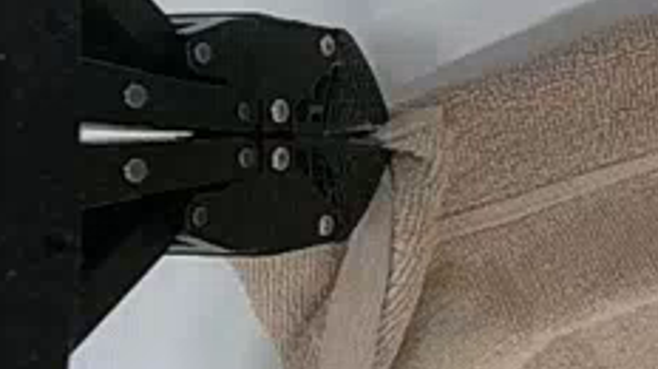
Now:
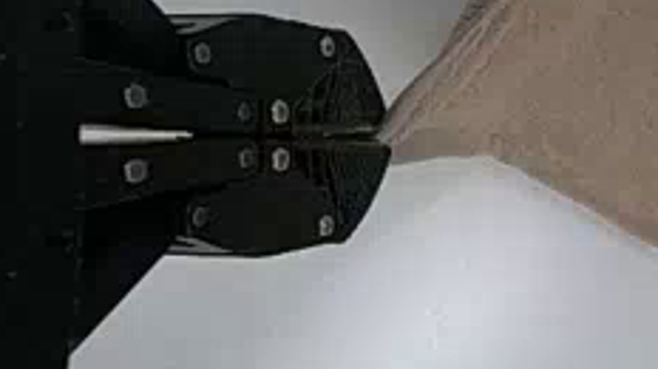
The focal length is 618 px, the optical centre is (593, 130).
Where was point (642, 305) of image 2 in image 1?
out of view
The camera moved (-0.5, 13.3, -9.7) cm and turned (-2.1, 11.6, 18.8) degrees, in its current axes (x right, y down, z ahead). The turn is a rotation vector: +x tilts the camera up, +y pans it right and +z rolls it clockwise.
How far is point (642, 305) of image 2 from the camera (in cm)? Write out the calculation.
In image 1: out of view, so can't triangulate
Depth ~ 45.3 cm
